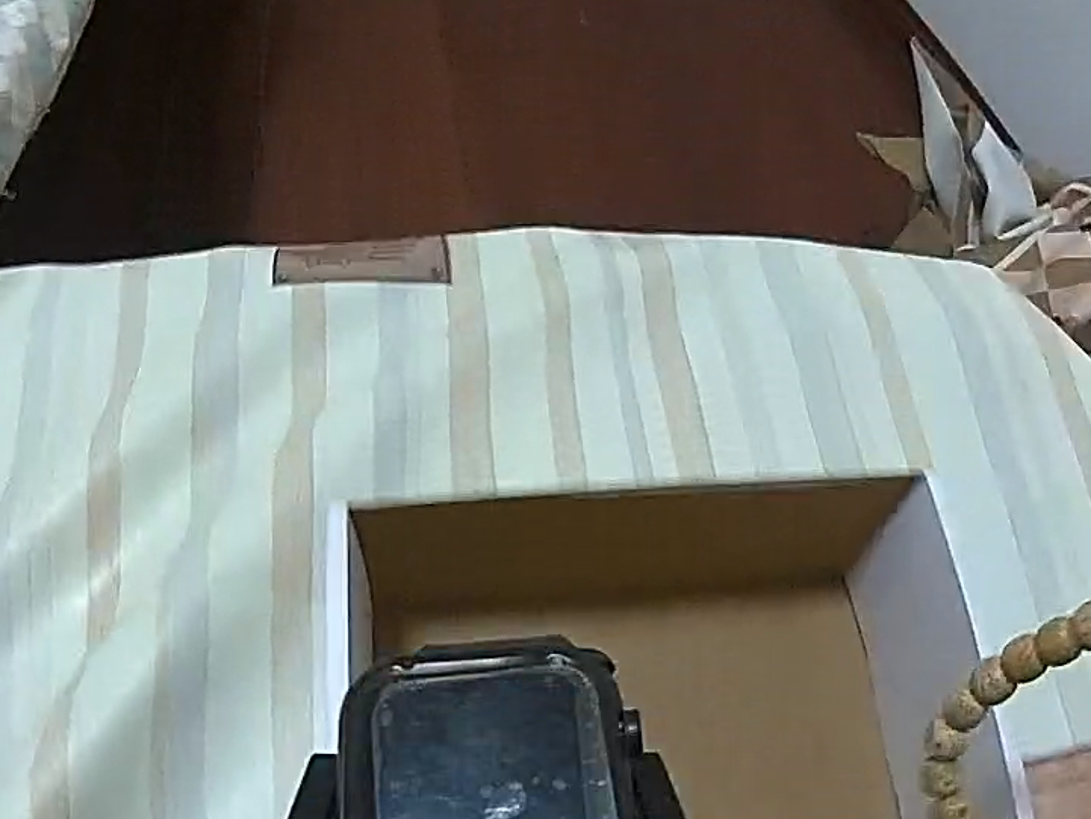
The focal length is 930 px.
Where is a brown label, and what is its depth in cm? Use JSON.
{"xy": [418, 262], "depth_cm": 37.9}
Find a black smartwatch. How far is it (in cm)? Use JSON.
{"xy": [486, 762], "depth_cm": 10.2}
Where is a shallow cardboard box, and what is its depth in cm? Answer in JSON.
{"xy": [789, 639], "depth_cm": 30.5}
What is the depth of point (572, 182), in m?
1.050
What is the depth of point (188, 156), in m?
1.063
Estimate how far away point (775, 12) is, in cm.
126.5
